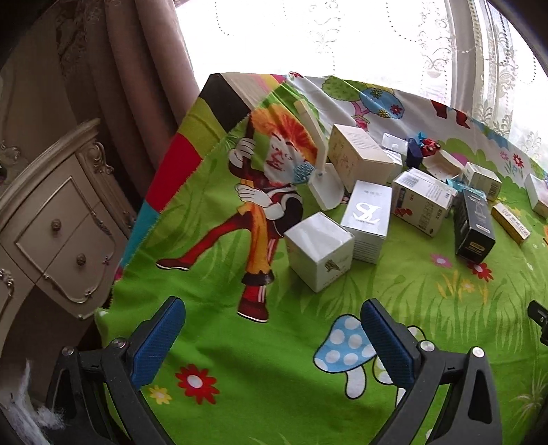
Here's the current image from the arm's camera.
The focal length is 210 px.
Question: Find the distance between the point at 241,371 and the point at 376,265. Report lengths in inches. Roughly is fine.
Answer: 6

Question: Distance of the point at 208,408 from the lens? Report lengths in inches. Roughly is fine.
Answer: 4

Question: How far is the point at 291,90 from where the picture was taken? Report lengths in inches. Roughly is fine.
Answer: 12

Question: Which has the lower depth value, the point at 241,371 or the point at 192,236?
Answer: point at 241,371

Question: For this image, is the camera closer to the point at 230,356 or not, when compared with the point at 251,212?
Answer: Yes.

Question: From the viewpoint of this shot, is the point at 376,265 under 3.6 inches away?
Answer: No.

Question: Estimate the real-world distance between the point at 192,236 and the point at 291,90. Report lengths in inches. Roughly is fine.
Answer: 11

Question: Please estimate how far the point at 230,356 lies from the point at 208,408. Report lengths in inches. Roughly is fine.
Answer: 2

